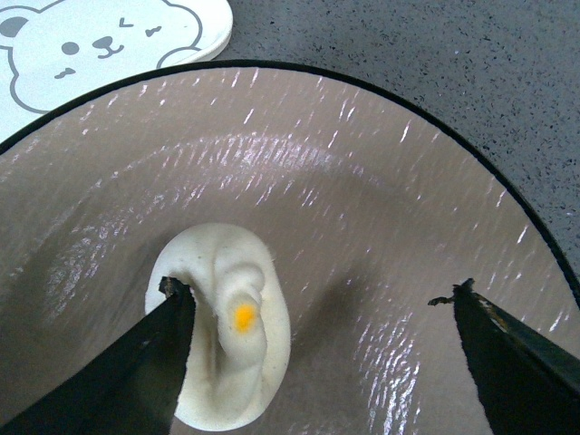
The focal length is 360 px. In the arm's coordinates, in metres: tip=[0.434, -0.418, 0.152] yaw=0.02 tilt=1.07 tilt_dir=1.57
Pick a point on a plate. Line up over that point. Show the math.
Plate: pixel (375, 207)
Where the gripper would land: (308, 331)
Offset right in the picture ≈ 0.027 m
Offset up in the picture ≈ 0.047 m
Picture right, in the arm's axes = (cos(yaw), sin(yaw)) = (cos(0.02), sin(0.02)) = (1.000, 0.020)
Picture up, in the arm's axes = (-sin(yaw), cos(yaw)) = (-0.020, 1.000)
Move = offset right * picture right + offset up * picture up = 0.027 * (1.000, 0.020) + 0.047 * (-0.020, 1.000) = (0.026, 0.048) m
New position = tip + move = (0.434, -0.418) + (0.026, 0.048) = (0.460, -0.370) m
Distance to move = sqrt(0.026^2 + 0.048^2) = 0.055 m
Lined up already (within 0.02 m)? 0.055 >= 0.02, so no
